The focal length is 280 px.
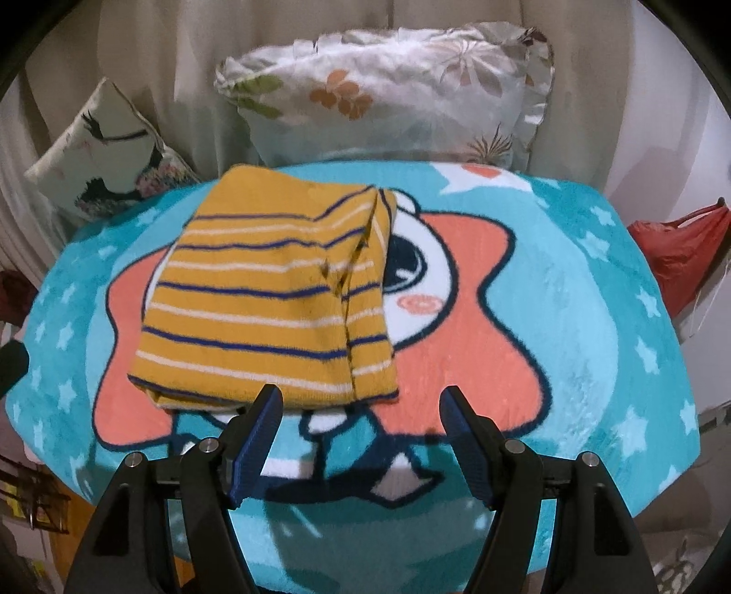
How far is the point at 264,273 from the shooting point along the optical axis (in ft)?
0.678

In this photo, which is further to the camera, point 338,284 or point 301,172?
point 301,172

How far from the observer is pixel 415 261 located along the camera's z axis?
0.270 meters

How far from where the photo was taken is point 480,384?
20.0 cm

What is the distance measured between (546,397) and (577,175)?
0.443m

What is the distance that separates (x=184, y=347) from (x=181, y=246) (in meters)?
0.105

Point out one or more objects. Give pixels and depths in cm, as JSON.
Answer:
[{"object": "blanket", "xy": [571, 320], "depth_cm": 21.7}]

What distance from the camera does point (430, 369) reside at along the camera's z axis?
0.690 ft

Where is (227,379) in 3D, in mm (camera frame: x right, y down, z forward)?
(-90, 44, 172)

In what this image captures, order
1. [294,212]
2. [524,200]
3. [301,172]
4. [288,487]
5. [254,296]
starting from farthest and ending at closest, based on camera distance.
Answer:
[301,172]
[524,200]
[294,212]
[254,296]
[288,487]

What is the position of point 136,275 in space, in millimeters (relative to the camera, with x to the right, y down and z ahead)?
(-308, -53, 293)

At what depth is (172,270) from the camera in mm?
205

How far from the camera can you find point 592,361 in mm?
192

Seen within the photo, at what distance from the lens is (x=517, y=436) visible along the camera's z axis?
174 mm

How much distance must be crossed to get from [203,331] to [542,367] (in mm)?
274

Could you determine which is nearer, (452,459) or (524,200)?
(452,459)

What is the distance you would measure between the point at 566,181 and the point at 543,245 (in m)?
0.253

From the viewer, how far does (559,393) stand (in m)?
0.185
